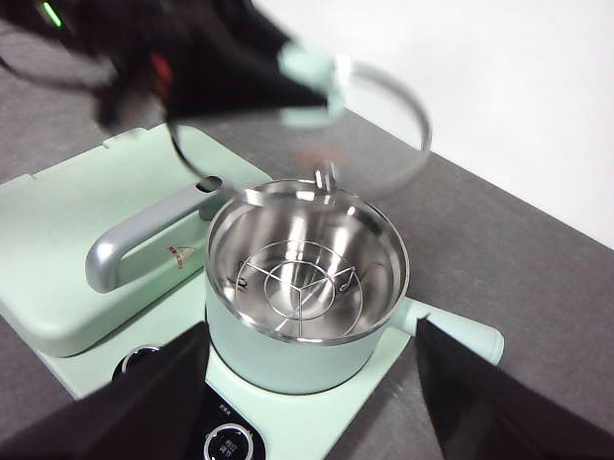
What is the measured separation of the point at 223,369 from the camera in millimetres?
352

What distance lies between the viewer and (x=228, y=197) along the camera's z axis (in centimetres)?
39.8

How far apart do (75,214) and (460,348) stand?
372 millimetres

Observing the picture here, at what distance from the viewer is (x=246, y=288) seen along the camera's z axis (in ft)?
1.243

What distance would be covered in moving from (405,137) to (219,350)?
498 millimetres

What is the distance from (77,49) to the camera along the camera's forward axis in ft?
0.730

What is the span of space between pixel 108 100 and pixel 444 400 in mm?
226

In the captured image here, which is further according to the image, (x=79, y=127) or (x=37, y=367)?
(x=79, y=127)

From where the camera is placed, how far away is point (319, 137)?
0.687 metres

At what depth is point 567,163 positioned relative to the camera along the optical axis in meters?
0.592

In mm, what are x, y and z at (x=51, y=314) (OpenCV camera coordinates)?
(-184, 61, 325)

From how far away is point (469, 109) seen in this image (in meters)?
0.637

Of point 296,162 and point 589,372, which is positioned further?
point 296,162

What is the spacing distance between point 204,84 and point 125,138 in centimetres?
28.6

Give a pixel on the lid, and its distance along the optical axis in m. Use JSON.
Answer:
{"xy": [383, 122], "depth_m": 0.733}

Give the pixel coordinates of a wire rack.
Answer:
[299, 290]

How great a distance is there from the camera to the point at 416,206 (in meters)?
0.608

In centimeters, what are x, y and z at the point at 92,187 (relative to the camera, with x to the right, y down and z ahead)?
(-19.6, -3.9, 41.3)
